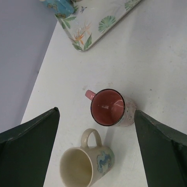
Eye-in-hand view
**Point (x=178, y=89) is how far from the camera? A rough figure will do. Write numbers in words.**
Fifteen inches

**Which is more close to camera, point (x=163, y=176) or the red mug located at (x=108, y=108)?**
Point (x=163, y=176)

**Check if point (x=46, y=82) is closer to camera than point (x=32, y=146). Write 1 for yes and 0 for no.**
0

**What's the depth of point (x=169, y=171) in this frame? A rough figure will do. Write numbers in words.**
Three inches

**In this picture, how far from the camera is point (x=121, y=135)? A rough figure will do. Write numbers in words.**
Seventeen inches

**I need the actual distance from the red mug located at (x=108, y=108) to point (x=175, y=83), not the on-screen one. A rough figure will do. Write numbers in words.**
Eight inches

